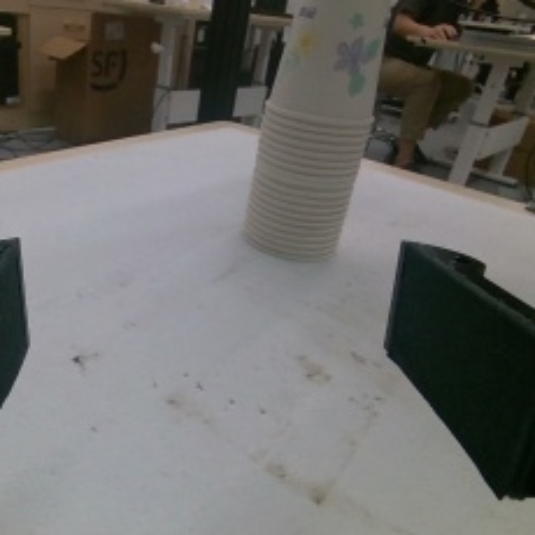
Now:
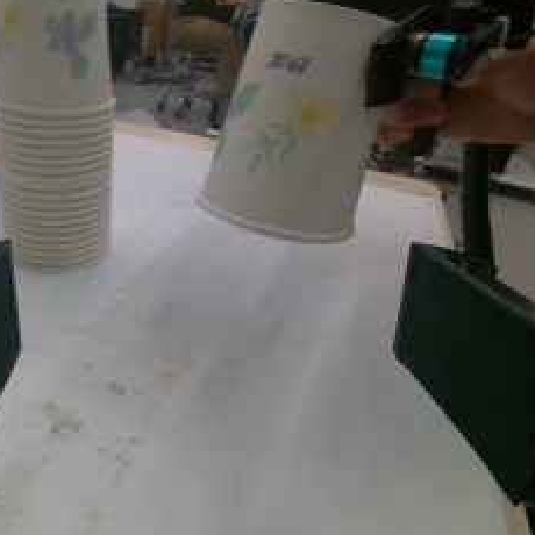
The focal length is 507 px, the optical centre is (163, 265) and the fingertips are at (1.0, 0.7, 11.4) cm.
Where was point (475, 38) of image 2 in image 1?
out of view
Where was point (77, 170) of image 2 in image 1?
[332, 173]
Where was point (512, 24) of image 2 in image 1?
out of view
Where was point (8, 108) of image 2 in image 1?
[285, 113]
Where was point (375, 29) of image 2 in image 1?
out of view
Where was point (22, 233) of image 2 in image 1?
[270, 222]
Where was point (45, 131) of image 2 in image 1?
[314, 136]
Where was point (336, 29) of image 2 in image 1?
out of view
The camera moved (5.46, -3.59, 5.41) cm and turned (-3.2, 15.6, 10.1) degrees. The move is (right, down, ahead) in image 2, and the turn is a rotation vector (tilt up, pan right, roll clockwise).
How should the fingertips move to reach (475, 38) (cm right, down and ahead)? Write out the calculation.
In image 1: out of view, so can't triangulate
Depth by eye ≈ 17.1 cm
Right of the camera ≈ 10.7 cm
Down from the camera ≈ -7.8 cm
Offset = (right, down, depth) − fingertips = (10.7, -7.8, 17.1) − (1.0, 0.7, 11.4) = (9.7, -8.5, 5.7) cm
If I closed now, would that point be between the fingertips? no
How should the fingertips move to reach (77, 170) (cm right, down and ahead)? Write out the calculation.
In image 1: (332, 173)
Lens distortion: small
With the camera's turn undone = (332, 173) rotated by (3.2, -15.6, -10.1) degrees = (170, 133)
Disparity in x = 170 − 77 = 93 px
Pixels from centre = 170 − 163 = 7 px
Depth = (focal length × move right − pixels from centre × move ahead) ÷ disparity = (507 × 5.46 − 7 × 5.41) ÷ 93 = (2768.22 − 37.87) ÷ 93 = 2730.35 ÷ 93 = 29.4 cm
Right of the camera = (x − centre x) × depth ÷ focal length = (77 − 163) × 29.4 ÷ 507 = -5.0 cm
Down from the camera = (y − centre y) × depth ÷ focal length = (170 − 265) × 29.4 ÷ 507 = -5.5 cm
Offset = (right, down, depth) − fingertips = (-5.0, -5.5, 29.4) − (1.0, 0.7, 11.4) = (-6.0, -6.2, 18.0) cm
If I closed now, would that point be between the fingertips? no
